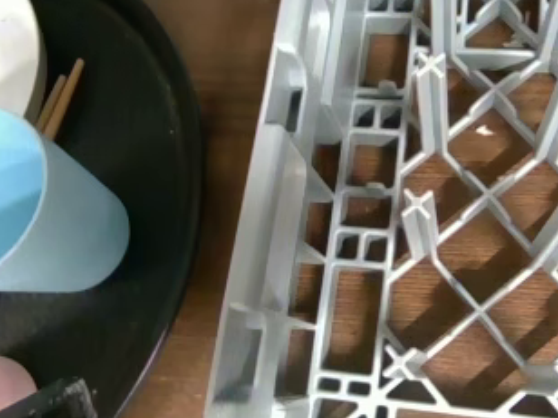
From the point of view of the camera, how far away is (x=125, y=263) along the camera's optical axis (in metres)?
0.324

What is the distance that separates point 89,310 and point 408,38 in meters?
0.222

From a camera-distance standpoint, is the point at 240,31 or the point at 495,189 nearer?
the point at 495,189

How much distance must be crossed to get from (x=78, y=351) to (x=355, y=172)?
16.8cm

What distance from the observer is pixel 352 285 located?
28.7cm

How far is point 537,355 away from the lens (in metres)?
0.257

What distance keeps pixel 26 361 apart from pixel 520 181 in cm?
26.8

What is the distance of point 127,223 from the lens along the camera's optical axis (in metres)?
0.327

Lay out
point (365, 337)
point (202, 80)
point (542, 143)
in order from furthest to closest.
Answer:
point (202, 80), point (365, 337), point (542, 143)

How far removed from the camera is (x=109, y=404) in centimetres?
29.8

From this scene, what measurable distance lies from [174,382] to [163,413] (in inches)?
0.59

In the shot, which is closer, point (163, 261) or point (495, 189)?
point (495, 189)

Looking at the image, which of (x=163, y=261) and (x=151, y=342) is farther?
(x=163, y=261)

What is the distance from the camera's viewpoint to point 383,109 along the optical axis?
0.962ft

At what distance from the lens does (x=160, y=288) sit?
31.5cm

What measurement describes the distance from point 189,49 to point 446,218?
18.2 cm

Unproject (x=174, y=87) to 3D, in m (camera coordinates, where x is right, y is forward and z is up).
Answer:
(-0.056, 0.336, 0.067)

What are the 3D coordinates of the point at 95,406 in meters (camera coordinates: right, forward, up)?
(-0.088, 0.306, -0.096)

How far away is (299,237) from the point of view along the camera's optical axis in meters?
0.253

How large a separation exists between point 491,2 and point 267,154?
161 millimetres

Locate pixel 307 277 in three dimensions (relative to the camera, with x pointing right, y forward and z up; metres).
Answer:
(0.015, 0.288, -0.033)

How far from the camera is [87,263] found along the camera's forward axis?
0.961 feet

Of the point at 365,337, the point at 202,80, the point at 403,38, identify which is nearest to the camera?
the point at 365,337
